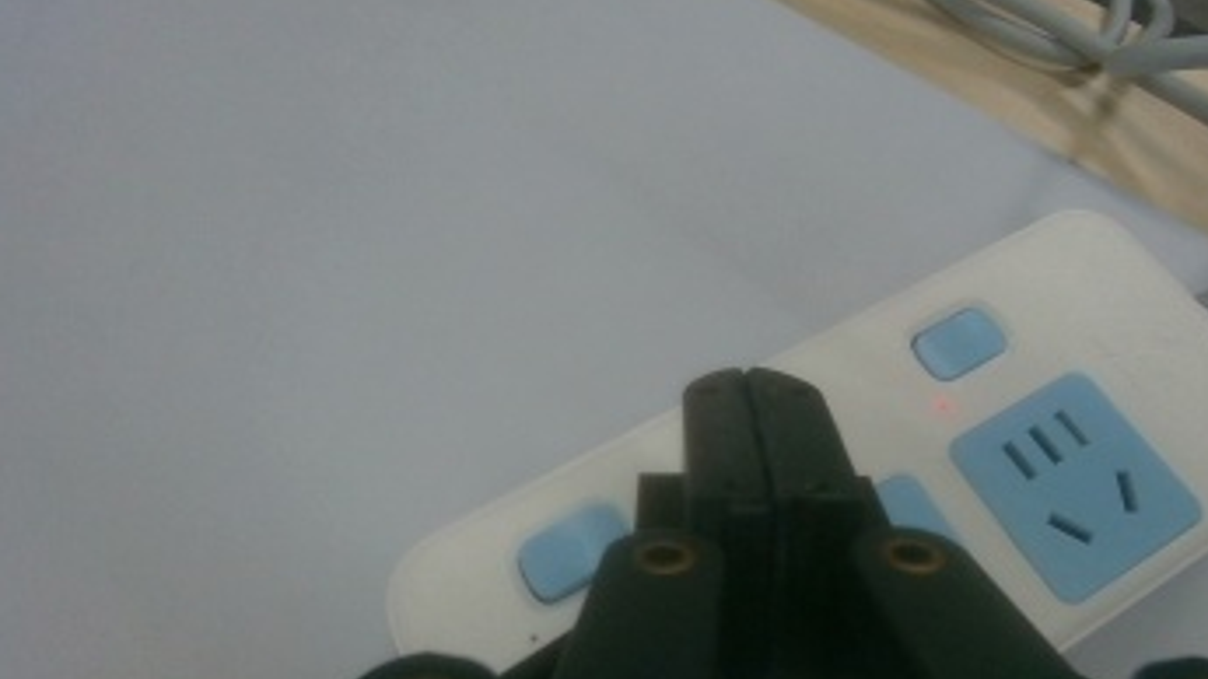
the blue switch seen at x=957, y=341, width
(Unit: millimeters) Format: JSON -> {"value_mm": 12}
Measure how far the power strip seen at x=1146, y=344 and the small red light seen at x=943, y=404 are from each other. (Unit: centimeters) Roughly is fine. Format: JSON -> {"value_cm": 5}
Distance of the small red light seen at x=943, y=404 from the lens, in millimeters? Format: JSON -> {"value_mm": 145}
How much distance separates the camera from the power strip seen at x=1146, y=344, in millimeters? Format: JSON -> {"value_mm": 151}
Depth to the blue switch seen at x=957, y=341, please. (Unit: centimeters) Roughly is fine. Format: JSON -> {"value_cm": 15}
